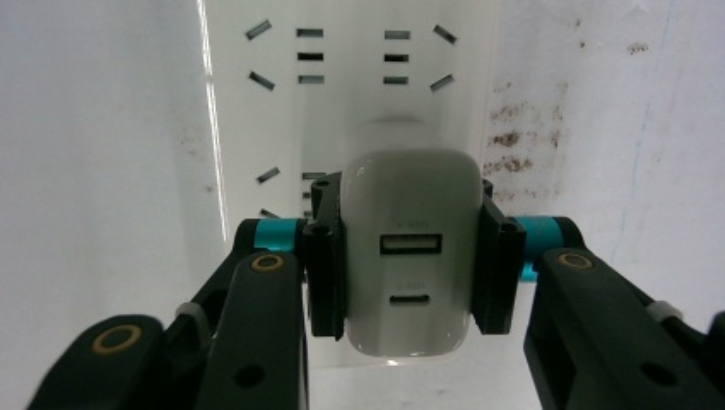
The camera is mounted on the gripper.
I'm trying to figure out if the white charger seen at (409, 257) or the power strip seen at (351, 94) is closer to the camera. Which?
white charger
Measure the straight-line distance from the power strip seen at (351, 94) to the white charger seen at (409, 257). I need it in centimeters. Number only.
5.5
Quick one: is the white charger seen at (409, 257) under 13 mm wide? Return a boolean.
false
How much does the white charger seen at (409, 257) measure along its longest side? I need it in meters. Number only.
0.052
